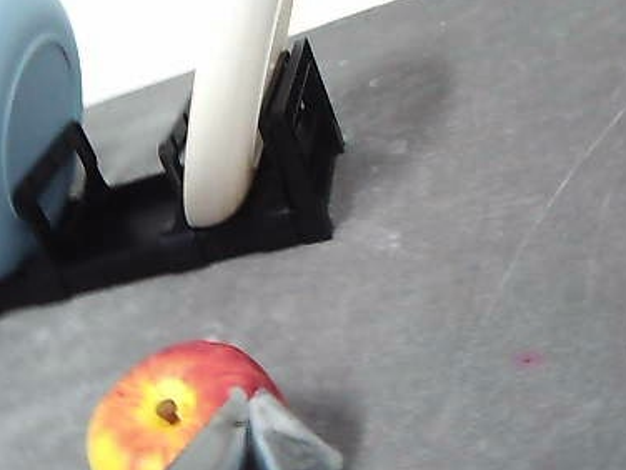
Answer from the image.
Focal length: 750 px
Quick check: fingertips to the apple near column 152, row 420, along the approach axis, how far? In centimeters, please. Answer in a sentence.
The axial distance from the jaws to the apple near column 152, row 420 is 10.3 cm.
Is the apple near column 152, row 420 positioned to the left or right of the gripper in this frame? Answer in a sentence.
The lateral correction needed for the apple near column 152, row 420 is to the left.
